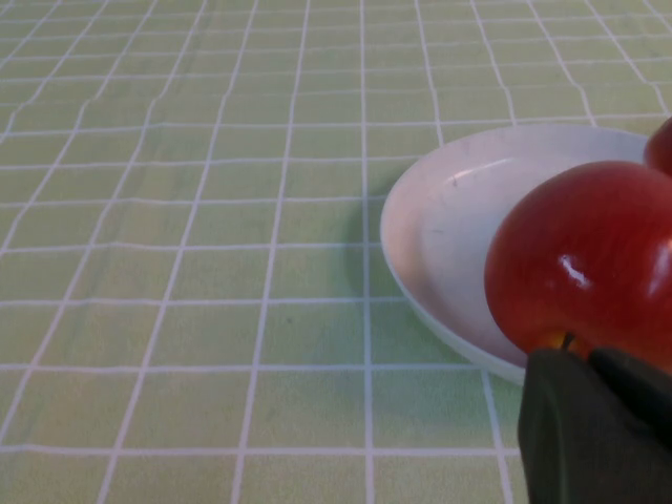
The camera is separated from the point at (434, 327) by 10.5 inches.
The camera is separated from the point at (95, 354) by 11.3 inches.
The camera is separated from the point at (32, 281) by 12.8 inches.
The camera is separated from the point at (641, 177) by 8.9 inches.
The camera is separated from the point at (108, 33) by 21.8 inches.
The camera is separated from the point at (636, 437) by 3.1 inches.
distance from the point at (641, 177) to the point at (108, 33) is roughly 18.8 inches
